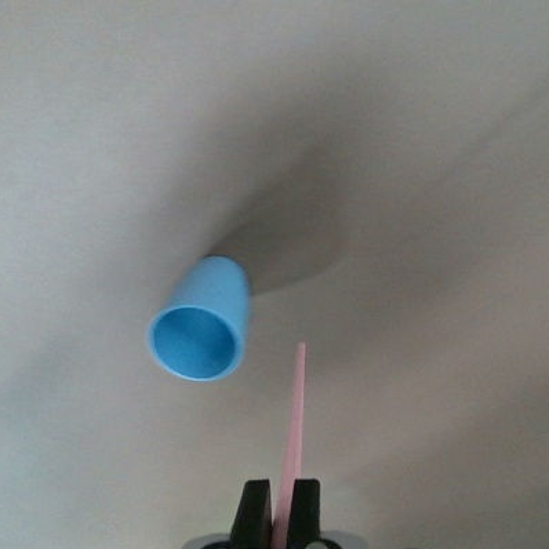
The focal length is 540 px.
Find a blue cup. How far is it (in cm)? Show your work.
Position in the image: (199, 330)
Endpoints: (191, 380), (207, 256)
Size in pixels = √((207 − 191)² + (380 − 256)²) = 125 px
Physical size ≈ 11.5 cm
Distance = focal length × physical size ÷ size in pixels = 540 × 11.5 ÷ 125 = 49.7 cm
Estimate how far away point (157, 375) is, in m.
0.582
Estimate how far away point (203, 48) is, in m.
0.398
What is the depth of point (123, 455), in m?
0.657
